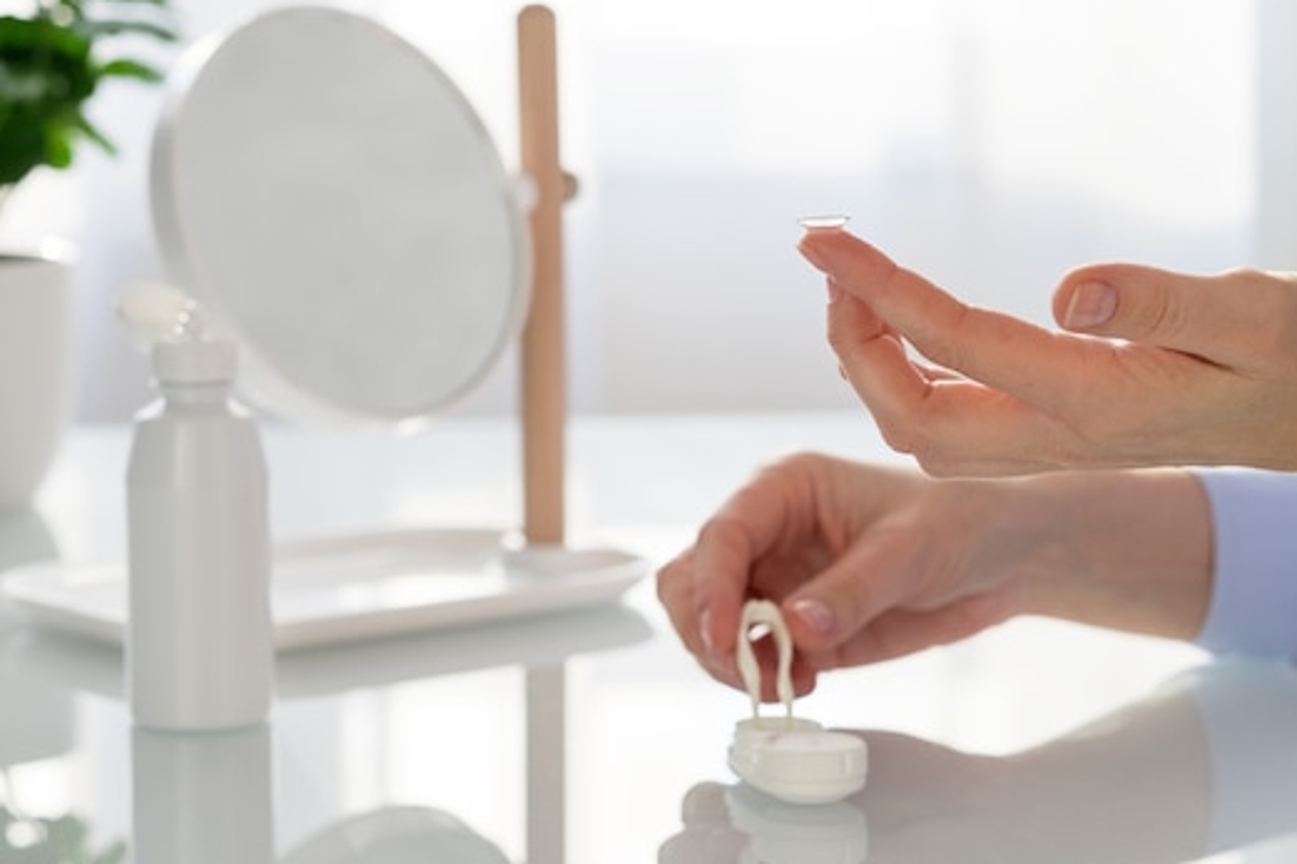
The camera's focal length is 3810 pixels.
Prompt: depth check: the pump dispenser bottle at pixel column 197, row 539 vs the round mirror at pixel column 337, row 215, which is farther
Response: round mirror

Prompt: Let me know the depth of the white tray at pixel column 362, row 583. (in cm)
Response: 147.0

